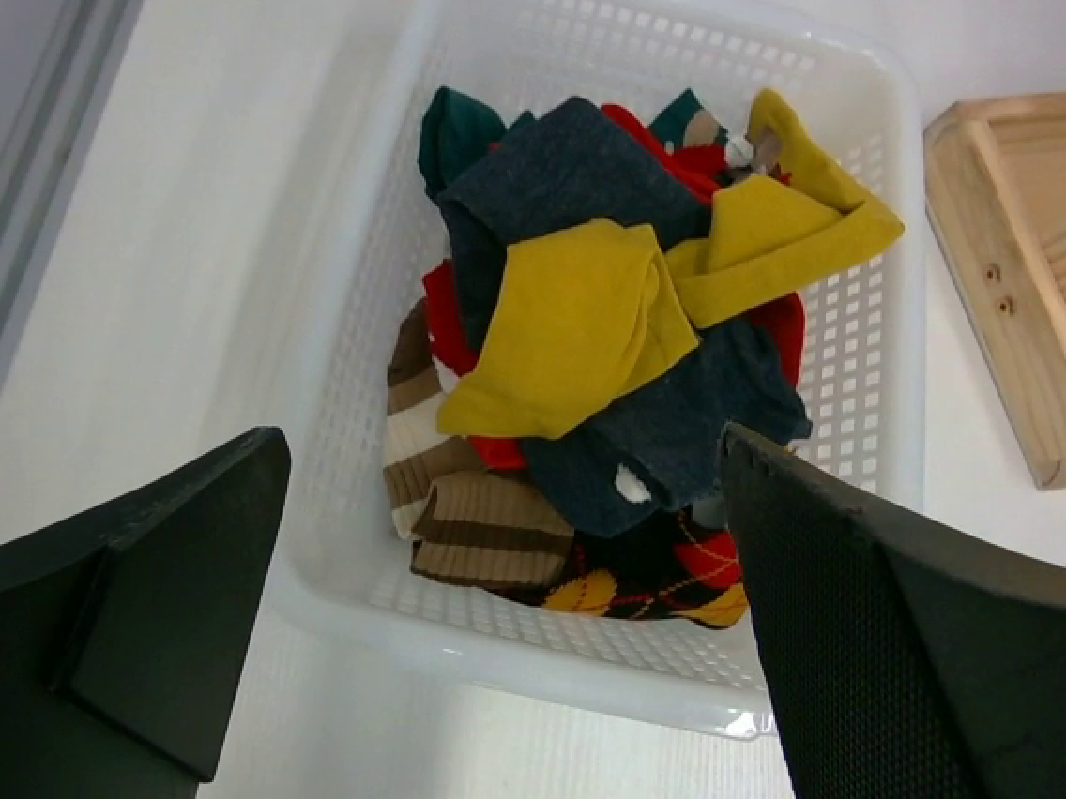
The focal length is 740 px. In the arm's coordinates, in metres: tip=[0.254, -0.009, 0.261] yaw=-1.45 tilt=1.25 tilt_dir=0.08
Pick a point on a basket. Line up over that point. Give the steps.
Basket: pixel (520, 29)
Where the gripper would land: (447, 551)
Gap right in the picture ≈ 0.032 m
Gap up in the picture ≈ 0.274 m
Picture right, in the arm's axes = (cos(yaw), sin(yaw)) = (cos(-1.45), sin(-1.45)) = (0.121, -0.993)
Picture up, in the arm's axes = (-sin(yaw), cos(yaw)) = (0.993, 0.121)
Move = gap right × picture right + gap up × picture up = 0.032 × (0.121, -0.993) + 0.274 × (0.993, 0.121) = (0.276, 0.001) m
New position = tip + move = (0.254, -0.009) + (0.276, 0.001) = (0.530, -0.008) m
Distance to move = √(0.276² + 0.001²) = 0.276 m
Lined up before moving (within 0.02 m)? 0.276 ≥ 0.02, so no
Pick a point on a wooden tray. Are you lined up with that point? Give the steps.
Wooden tray: pixel (991, 203)
Where the gripper would land: (447, 551)
Gap right in the picture ≈ 0.316 m
Gap up in the picture ≈ 0.202 m
Picture right, in the arm's axes = (cos(yaw), sin(yaw)) = (cos(-1.45), sin(-1.45)) = (0.121, -0.993)
Picture up, in the arm's axes = (-sin(yaw), cos(yaw)) = (0.993, 0.121)
Move = gap right × picture right + gap up × picture up = 0.316 × (0.121, -0.993) + 0.202 × (0.993, 0.121) = (0.239, -0.289) m
New position = tip + move = (0.254, -0.009) + (0.239, -0.289) = (0.493, -0.298) m
Distance to move = √(0.239² + (-0.289)²) = 0.375 m
Lined up (within 0.02 m)? 0.375 ≥ 0.02, so no
